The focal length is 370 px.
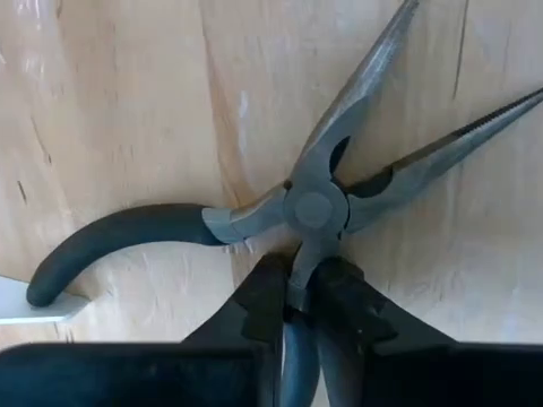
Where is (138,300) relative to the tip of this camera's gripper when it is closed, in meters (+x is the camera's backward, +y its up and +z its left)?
(-0.001, -0.009, 0.049)

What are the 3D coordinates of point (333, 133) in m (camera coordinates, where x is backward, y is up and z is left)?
(-0.083, 0.016, -0.014)

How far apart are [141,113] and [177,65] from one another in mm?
16

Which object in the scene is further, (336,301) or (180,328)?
(180,328)

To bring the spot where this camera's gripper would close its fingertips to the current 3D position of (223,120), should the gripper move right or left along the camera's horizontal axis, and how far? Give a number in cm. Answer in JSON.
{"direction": "left", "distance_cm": 2.1}

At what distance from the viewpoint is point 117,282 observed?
109mm

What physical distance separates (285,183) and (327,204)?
11mm

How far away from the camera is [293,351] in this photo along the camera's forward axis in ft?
0.320

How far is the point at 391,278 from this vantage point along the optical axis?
3.89 inches

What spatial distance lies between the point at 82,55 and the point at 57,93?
1.2cm

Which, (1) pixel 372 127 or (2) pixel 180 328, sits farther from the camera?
(2) pixel 180 328

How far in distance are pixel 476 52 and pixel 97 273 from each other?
0.374 feet

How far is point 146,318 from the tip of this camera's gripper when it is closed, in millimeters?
50

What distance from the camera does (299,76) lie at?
0.085m

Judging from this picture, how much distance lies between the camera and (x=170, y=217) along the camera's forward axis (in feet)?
0.316

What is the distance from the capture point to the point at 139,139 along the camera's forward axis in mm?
96

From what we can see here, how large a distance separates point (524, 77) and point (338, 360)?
0.244 ft

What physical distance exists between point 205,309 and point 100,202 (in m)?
0.043

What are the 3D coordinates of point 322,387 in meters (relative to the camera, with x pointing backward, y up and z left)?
(-0.112, -0.056, -0.016)

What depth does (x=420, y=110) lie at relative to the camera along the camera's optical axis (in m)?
0.085

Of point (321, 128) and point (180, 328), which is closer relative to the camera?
point (321, 128)

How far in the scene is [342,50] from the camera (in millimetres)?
81

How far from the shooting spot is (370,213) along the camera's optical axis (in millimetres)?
86

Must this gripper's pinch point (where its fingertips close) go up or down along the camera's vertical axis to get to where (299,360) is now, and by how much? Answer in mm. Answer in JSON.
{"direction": "down", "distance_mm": 22}

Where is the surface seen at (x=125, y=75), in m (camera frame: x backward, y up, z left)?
(-0.092, 0.032, 0.037)
